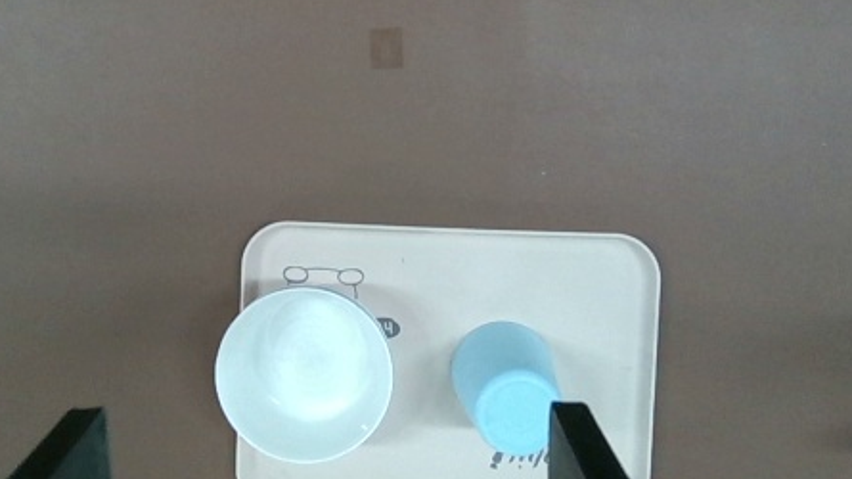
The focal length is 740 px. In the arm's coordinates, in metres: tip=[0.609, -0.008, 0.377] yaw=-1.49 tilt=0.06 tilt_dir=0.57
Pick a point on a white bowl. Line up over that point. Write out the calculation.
White bowl: pixel (307, 374)
Going straight down, the gripper lands at: (380, 203)
Offset right in the picture ≈ -0.054 m
Offset up in the picture ≈ -0.121 m
Picture right, in the arm's axes = (cos(yaw), sin(yaw)) = (cos(-1.49), sin(-1.49)) = (0.081, -0.997)
Picture up, in the arm's axes = (-sin(yaw), cos(yaw)) = (0.997, 0.081)
Move = offset right × picture right + offset up × picture up = -0.054 × (0.081, -0.997) + (-0.121) × (0.997, 0.081) = (-0.125, 0.044) m
Target = tip + move = (0.609, -0.008) + (-0.125, 0.044) = (0.484, 0.036) m
Distance to move = √((-0.125)² + 0.044²) = 0.133 m
Lined up to begin with (within 0.02 m)? 0.133 ≥ 0.02, so no
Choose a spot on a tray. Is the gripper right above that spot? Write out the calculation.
Tray: pixel (604, 305)
Going straight down, the gripper lands at: (380, 203)
Offset right in the picture ≈ 0.164 m
Offset up in the picture ≈ -0.079 m
Picture right, in the arm's axes = (cos(yaw), sin(yaw)) = (cos(-1.49), sin(-1.49)) = (0.081, -0.997)
Picture up, in the arm's axes = (-sin(yaw), cos(yaw)) = (0.997, 0.081)
Move = offset right × picture right + offset up × picture up = 0.164 × (0.081, -0.997) + (-0.079) × (0.997, 0.081) = (-0.065, -0.170) m
Target = tip + move = (0.609, -0.008) + (-0.065, -0.170) = (0.544, -0.178) m
Distance to move = √((-0.065)² + (-0.170)²) = 0.182 m
Lined up (within 0.02 m)? 0.182 ≥ 0.02, so no
